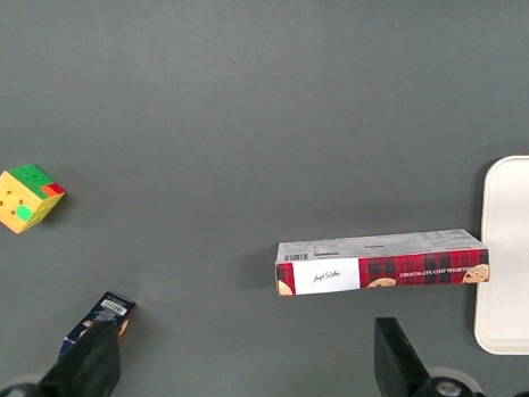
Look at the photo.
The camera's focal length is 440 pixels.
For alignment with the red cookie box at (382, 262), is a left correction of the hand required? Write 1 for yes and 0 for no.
0
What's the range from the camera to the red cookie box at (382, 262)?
around 482 mm
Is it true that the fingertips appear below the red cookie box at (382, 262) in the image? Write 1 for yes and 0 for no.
1
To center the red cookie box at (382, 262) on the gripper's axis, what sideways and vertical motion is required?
131 mm right; 91 mm down
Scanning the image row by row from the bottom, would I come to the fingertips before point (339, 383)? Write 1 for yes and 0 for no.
0
